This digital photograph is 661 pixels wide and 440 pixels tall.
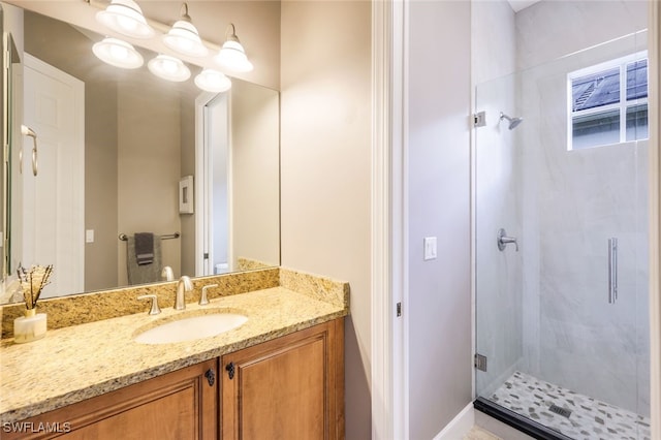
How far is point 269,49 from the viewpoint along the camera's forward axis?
5.27 ft

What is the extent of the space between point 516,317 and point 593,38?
2086 millimetres

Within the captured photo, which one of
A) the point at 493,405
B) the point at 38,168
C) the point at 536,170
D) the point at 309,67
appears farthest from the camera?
the point at 536,170

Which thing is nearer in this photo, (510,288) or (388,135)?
(388,135)

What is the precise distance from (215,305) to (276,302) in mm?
268

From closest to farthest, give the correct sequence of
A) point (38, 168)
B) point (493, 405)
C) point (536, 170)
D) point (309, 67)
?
point (38, 168), point (309, 67), point (493, 405), point (536, 170)

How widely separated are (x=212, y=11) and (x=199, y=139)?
0.61m

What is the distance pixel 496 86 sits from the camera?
6.32 ft

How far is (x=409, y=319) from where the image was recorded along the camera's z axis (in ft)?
4.32

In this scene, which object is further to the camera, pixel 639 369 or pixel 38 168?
pixel 639 369

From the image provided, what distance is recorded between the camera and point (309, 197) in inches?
57.4

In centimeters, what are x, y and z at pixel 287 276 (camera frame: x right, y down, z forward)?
(-23, 30, 156)

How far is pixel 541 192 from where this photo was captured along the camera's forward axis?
2072mm

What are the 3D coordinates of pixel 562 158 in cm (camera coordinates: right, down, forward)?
(160, -42, 200)

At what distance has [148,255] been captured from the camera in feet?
4.13

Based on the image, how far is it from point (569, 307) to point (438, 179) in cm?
142

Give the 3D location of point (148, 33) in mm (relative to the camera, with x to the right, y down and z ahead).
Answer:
(-765, -782, 1215)

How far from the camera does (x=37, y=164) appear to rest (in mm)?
1028

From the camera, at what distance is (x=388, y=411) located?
46.0 inches

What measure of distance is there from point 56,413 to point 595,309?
2.62 meters

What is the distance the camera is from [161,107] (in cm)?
131

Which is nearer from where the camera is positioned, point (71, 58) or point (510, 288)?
point (71, 58)

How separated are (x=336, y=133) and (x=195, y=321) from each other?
1018 mm
